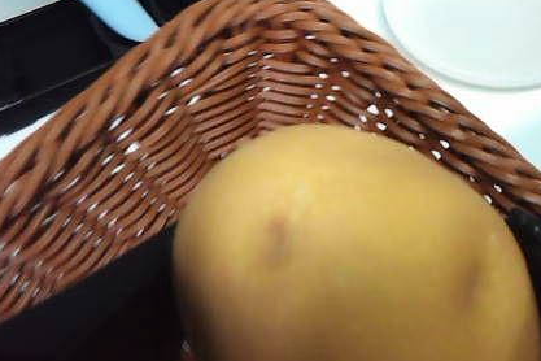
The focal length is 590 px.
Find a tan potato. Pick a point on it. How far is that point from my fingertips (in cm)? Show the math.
Where the fingertips would meet: pixel (356, 230), depth ≈ 13.3 cm
Tan potato: pixel (360, 292), depth ≈ 8.5 cm
Ahead = object depth − fingertip depth = 8.5 − 13.3 = -4.8 cm
Right of the fingertips ≈ 0.1 cm
Down from the fingertips ≈ -0.1 cm
Distance = √(ahead² + right² + down²) = √((-4.8)² + 0.1² + (-0.1)²) = 4.8 cm
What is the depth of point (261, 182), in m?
0.095
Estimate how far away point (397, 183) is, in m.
0.097
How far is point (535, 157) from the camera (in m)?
0.454
